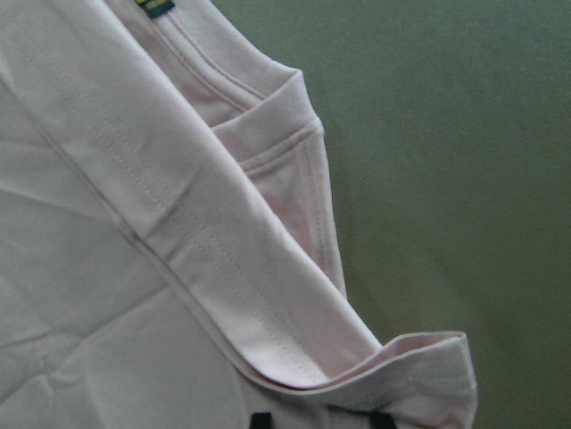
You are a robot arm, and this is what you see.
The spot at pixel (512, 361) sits 15.7 centimetres from the camera.
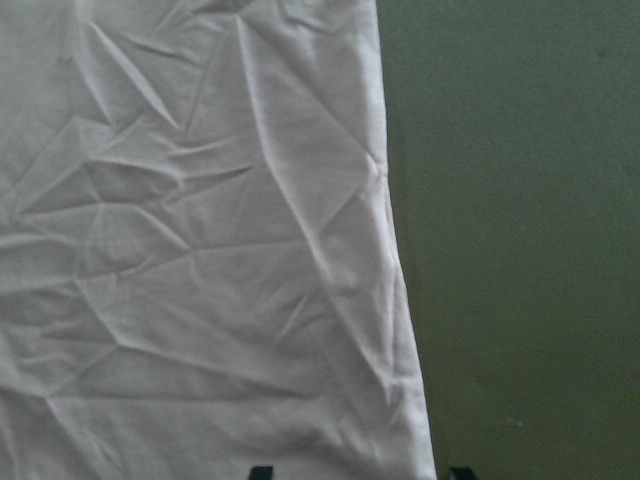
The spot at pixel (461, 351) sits 15.4 centimetres from the camera.
